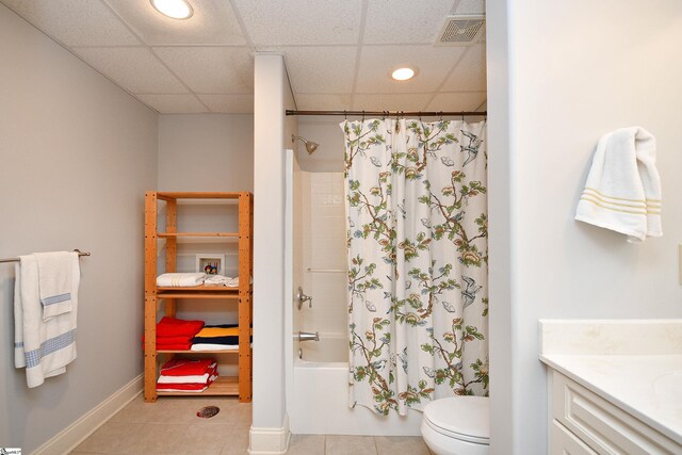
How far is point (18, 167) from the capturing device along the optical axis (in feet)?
4.91

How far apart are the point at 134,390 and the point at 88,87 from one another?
2.12m

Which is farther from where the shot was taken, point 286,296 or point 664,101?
point 286,296

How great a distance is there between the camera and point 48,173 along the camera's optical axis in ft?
5.42

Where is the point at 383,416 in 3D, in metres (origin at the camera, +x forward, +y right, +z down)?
(1.86, 0.25, 1.14)

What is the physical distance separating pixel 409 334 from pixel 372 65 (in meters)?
1.65

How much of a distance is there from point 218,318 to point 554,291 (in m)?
2.44

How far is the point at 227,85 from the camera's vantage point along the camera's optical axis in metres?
2.15

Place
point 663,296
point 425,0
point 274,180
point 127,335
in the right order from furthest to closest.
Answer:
point 127,335 > point 274,180 > point 425,0 > point 663,296

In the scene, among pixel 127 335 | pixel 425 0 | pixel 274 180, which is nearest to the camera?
pixel 425 0

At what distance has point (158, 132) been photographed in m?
2.66

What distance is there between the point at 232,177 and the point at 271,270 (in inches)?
50.1

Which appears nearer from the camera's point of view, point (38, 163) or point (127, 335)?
point (38, 163)

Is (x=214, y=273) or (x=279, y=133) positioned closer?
(x=279, y=133)

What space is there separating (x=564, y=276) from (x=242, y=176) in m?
2.38

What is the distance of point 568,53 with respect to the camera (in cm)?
95

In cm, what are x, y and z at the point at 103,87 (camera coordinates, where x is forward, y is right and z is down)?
(204, -157, -92)

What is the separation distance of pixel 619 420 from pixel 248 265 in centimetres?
205

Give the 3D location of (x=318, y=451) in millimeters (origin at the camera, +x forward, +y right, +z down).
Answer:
(1734, -128, 1255)

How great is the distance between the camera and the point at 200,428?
194 centimetres

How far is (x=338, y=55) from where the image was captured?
180 centimetres

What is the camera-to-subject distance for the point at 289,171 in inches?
74.4

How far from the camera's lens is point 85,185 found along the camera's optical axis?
190 centimetres
